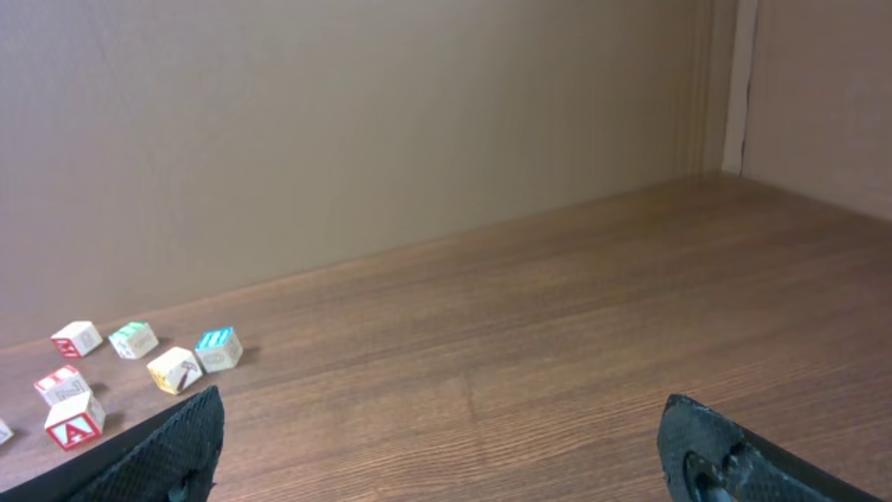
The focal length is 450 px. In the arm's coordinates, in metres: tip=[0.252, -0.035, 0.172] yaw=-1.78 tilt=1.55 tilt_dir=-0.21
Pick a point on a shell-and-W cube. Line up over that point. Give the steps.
Shell-and-W cube: at (218, 349)
Going straight down, the gripper lands: below the image
Error right in the image ~ -0.253 m
Error up in the image ~ 0.284 m
Image right, in the arm's axes = (cos(yaw), sin(yaw)) = (cos(-1.78), sin(-1.78)) = (-0.208, -0.978)
Image up, in the arm's axes = (-sin(yaw), cos(yaw)) = (0.978, -0.208)
Move = error right * image right + error up * image up = -0.253 * (-0.208, -0.978) + 0.284 * (0.978, -0.208) = (0.330, 0.188) m
New position = tip + move = (0.252, -0.035) + (0.330, 0.188) = (0.582, 0.153) m
Distance to move = sqrt(0.330**2 + 0.188**2) = 0.380 m
Lined up already (within 0.02 m)? 0.380 >= 0.02, so no
